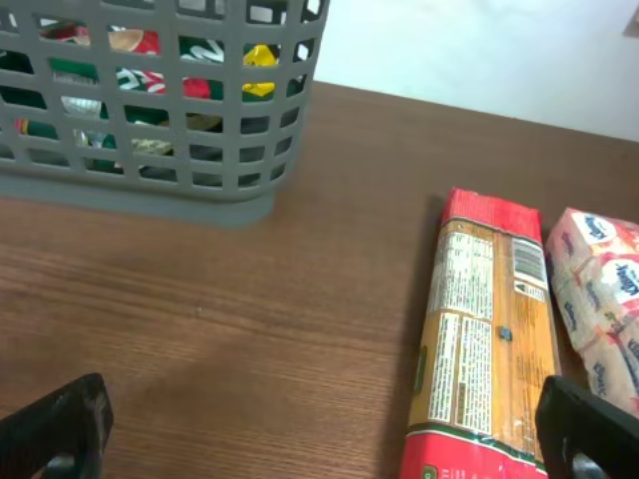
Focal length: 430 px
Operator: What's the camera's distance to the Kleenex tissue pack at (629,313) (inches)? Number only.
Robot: 10.3
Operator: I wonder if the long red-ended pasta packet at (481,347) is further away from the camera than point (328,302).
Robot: no
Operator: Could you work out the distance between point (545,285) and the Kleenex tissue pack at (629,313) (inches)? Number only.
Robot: 2.2
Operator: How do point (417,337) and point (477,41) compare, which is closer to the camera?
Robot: point (417,337)
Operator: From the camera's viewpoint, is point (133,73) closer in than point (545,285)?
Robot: yes
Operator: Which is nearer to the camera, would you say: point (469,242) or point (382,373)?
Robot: point (382,373)
